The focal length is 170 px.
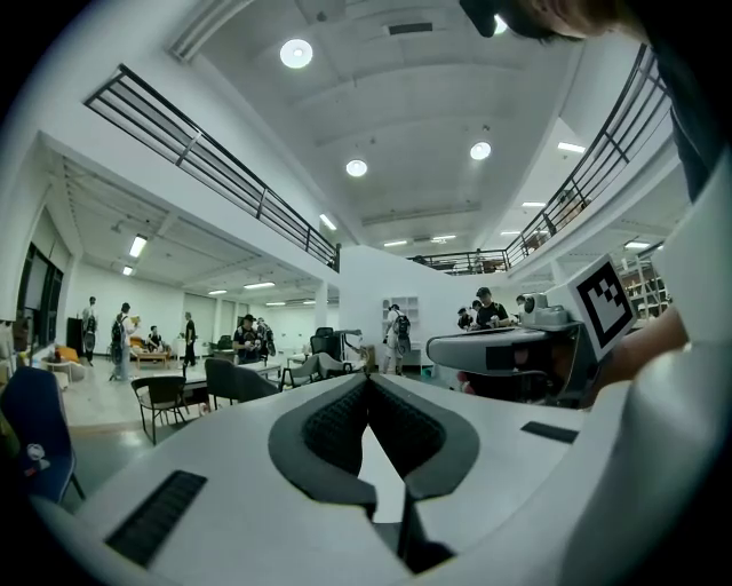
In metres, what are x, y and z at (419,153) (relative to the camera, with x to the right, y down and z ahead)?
(1.679, -4.307, 4.515)

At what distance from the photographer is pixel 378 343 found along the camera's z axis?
474.6cm

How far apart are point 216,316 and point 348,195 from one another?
7.059m

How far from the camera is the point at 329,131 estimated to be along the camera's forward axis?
3785 mm

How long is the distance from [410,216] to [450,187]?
2396mm

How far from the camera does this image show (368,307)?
5090 millimetres

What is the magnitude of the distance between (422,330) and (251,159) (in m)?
5.608

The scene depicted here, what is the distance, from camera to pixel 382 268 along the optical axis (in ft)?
17.292

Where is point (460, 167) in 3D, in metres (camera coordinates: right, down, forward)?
(3.256, -4.241, 4.816)

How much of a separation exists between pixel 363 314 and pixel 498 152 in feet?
22.065

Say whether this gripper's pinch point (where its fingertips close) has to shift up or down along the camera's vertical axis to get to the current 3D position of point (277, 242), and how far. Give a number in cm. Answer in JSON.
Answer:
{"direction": "up", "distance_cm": 97.7}

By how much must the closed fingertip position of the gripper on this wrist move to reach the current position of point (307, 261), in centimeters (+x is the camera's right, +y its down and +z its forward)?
(-140.4, -74.2, 386.4)

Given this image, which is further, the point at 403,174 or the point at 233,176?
the point at 403,174

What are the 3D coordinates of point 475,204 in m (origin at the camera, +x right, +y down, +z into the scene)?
(4.873, -3.847, 6.530)

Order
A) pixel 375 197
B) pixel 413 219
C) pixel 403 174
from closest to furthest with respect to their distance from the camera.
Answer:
1. pixel 403 174
2. pixel 375 197
3. pixel 413 219

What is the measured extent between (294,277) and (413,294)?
11.878 ft

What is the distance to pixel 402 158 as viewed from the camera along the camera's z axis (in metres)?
4.749

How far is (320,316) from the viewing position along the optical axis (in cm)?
451.1

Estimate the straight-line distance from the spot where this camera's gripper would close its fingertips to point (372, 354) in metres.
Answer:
4.824

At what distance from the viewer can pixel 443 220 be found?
7959mm

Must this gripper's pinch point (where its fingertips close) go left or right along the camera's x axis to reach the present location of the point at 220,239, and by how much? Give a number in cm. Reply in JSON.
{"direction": "left", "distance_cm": 269.2}

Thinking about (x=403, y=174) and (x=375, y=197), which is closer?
(x=403, y=174)

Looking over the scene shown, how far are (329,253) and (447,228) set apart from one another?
660.5 cm

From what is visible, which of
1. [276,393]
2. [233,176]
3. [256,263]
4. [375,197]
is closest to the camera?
[276,393]

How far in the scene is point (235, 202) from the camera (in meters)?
2.358

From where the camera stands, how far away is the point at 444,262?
6.699 meters
